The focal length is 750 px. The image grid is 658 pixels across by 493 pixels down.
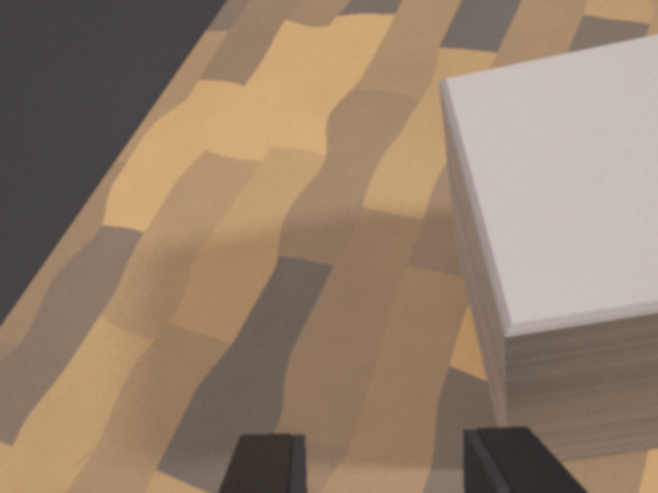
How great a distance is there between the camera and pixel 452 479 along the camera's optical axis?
0.492 feet

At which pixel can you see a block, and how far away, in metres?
(608,238), 0.111 metres

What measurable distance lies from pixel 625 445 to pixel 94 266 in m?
0.136

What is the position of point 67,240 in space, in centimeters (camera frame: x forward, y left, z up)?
(20.9, 7.4, 0.2)

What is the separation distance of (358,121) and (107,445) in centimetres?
11.0

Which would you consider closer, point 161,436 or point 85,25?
point 161,436

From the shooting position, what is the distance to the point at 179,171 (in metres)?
0.217

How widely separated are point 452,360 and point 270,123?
0.308 feet

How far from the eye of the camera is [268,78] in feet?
0.767

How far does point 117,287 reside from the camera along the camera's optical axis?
0.196 metres

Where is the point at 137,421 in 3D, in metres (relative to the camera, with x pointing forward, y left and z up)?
(0.171, 0.044, -0.040)

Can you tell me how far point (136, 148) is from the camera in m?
0.226

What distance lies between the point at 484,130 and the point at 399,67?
0.102 metres

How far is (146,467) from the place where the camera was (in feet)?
0.538

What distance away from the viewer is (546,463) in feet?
0.352

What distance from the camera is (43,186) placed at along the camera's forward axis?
8.89 inches

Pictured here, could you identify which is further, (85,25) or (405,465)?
(85,25)
